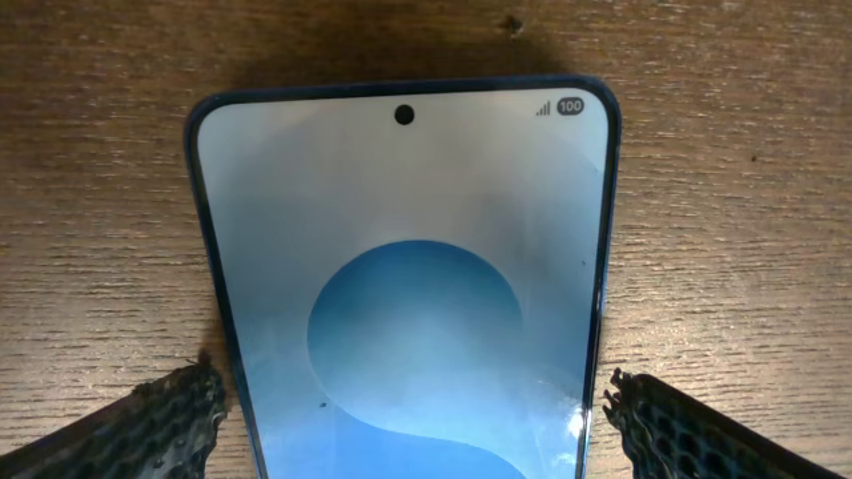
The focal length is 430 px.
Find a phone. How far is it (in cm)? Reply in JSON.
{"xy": [404, 200], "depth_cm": 7.8}
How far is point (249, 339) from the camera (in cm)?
8.6
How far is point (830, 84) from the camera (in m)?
0.086
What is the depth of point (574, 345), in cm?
9.0
